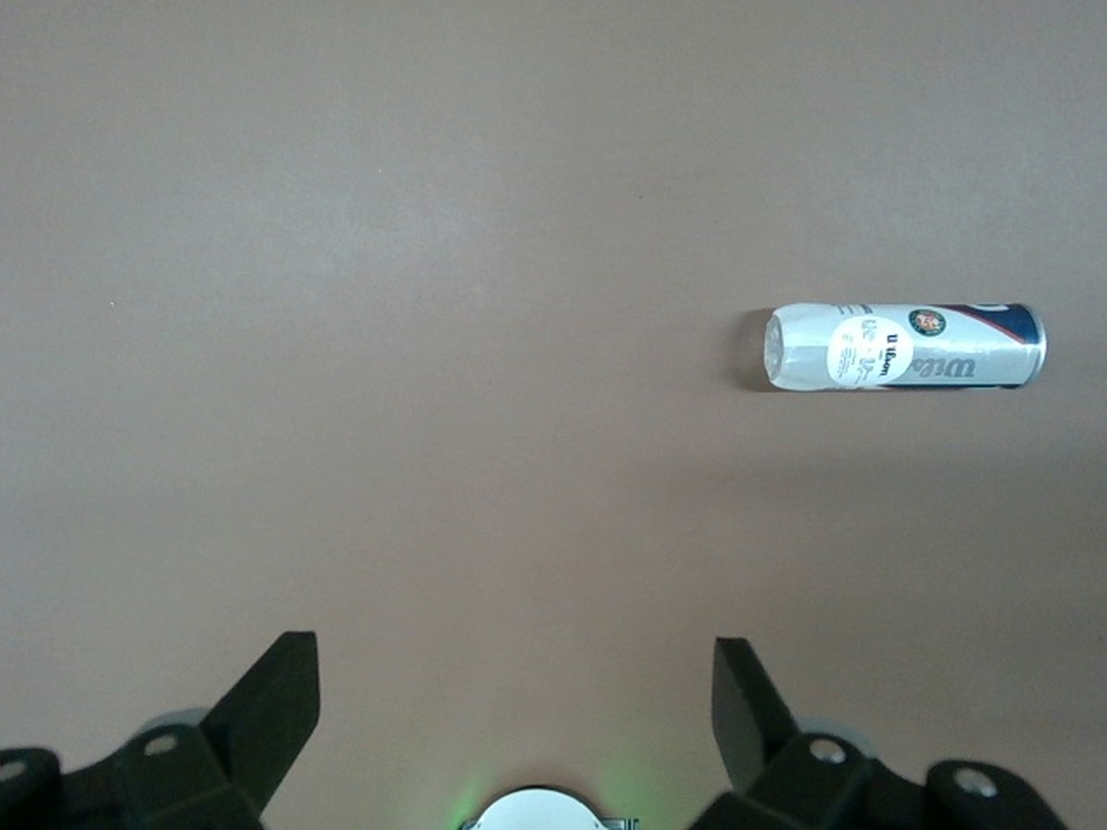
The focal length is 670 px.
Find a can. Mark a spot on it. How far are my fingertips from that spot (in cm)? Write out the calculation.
Where the fingertips would meet: pixel (516, 675), depth ≈ 16.4 cm
Can: pixel (820, 344), depth ≈ 54.9 cm
Forward = object depth - fingertip depth = 54.9 - 16.4 = 38.5 cm
Right of the fingertips ≈ 22.5 cm
Down from the fingertips ≈ -12.6 cm
Total distance = sqrt(forward^2 + right^2 + down^2) = sqrt(38.5^2 + 22.5^2 + (-12.6)^2) = 46.3 cm
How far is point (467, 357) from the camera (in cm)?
63.1
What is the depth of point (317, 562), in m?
0.677
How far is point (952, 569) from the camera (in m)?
0.658
